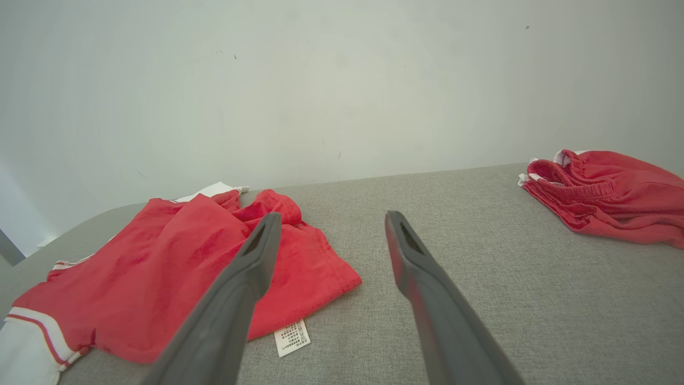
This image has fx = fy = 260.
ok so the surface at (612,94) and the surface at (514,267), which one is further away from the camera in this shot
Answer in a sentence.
The surface at (612,94) is the farther one.
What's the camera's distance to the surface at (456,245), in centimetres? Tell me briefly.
Somewhere near 26.5 cm.
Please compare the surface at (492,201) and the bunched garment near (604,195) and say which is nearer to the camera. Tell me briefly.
Looks like the bunched garment near (604,195).
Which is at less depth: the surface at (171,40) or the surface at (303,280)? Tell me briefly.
The surface at (303,280), by the look of it.
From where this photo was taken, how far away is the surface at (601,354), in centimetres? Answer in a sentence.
I'd estimate 16.2 cm.
